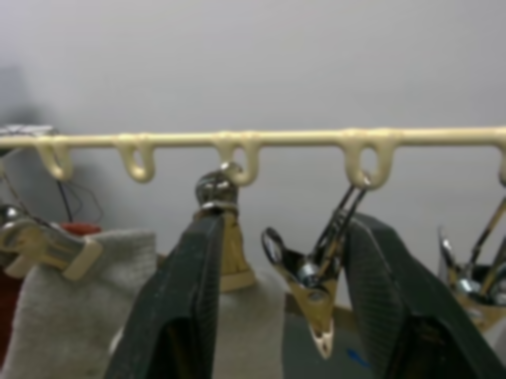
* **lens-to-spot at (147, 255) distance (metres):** 0.130
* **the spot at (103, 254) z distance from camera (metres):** 0.120
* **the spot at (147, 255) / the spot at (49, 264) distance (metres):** 0.035
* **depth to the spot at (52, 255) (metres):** 0.113
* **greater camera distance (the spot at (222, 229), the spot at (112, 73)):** spot at (112, 73)
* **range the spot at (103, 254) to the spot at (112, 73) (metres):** 0.836
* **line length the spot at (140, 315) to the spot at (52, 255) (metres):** 0.073
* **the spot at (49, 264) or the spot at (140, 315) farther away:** spot at (49, 264)
